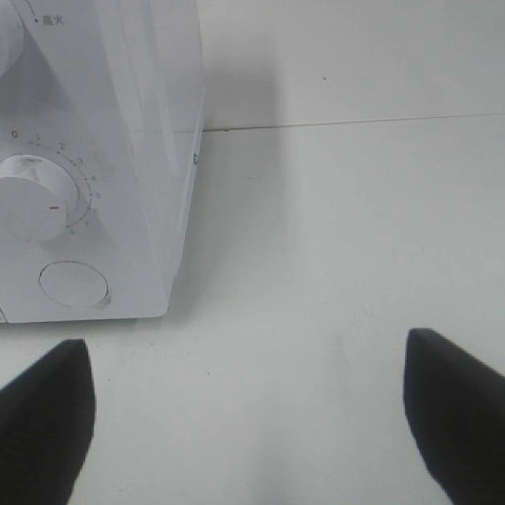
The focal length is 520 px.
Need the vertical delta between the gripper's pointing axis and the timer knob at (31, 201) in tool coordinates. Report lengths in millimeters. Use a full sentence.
The end-effector-frame vertical offset from the gripper line to the timer knob at (31, 201) comes out to 4 millimeters up.
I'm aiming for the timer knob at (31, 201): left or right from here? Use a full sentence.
To line up with the timer knob at (31, 201), the gripper must shift left.
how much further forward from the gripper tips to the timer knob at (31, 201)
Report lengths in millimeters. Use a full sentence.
The approach-axis offset between the TCP and the timer knob at (31, 201) is 118 millimeters.
